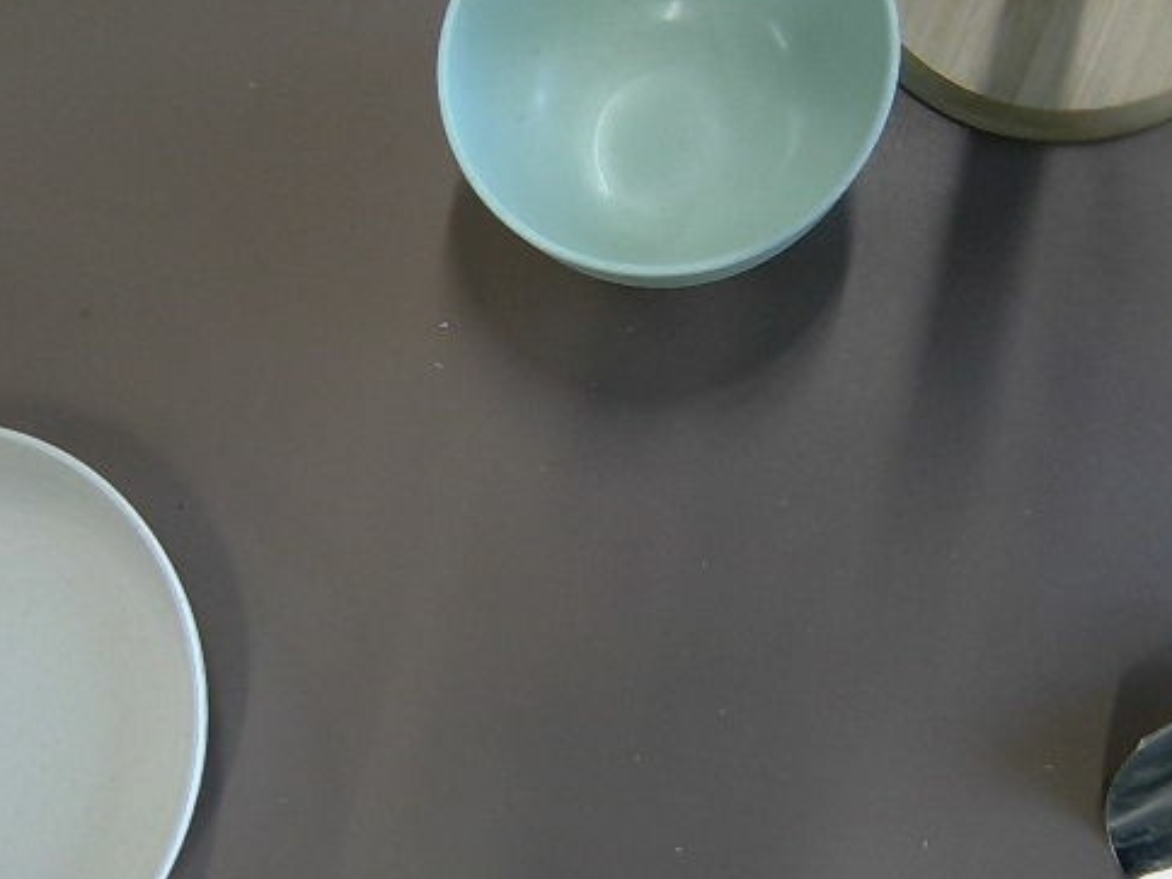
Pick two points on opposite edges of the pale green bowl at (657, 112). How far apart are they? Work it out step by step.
Real span ≈ 12.9 cm
Opposite edges: (444, 119), (885, 119)
Span in the image = 885 − 444 = 441 px
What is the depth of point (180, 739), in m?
0.37
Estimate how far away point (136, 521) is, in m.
0.37
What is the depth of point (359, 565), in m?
0.38
